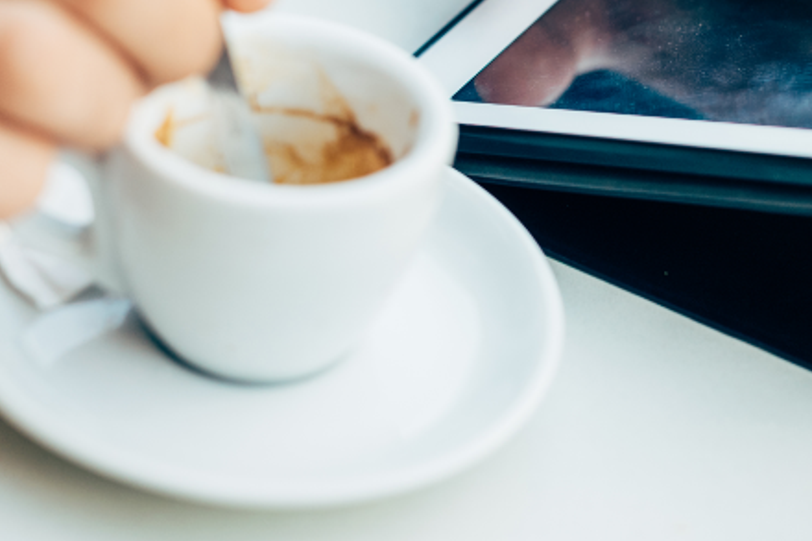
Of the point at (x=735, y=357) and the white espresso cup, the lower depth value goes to the white espresso cup.
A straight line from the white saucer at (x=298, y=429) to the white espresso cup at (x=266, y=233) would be 5 cm long.
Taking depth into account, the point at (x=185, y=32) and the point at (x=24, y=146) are 4 cm apart.
